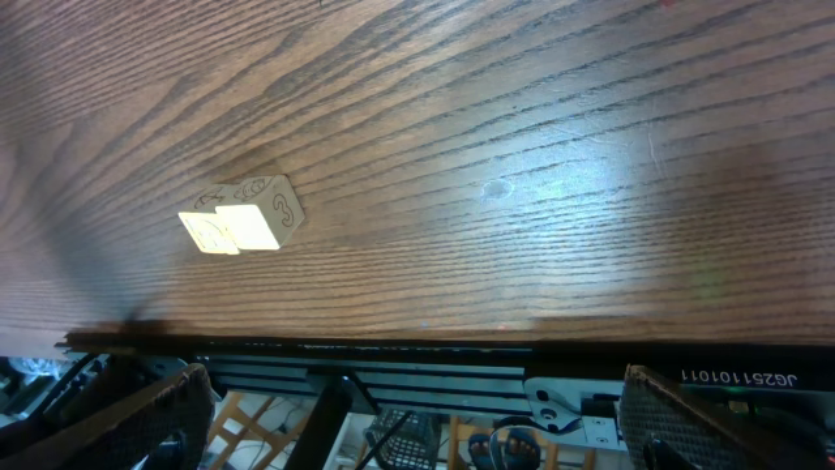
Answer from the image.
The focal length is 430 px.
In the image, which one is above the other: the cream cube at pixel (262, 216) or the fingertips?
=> The cream cube at pixel (262, 216).
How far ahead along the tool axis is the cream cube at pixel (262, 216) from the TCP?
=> Approximately 0.130m.
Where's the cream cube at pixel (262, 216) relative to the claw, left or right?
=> Left.
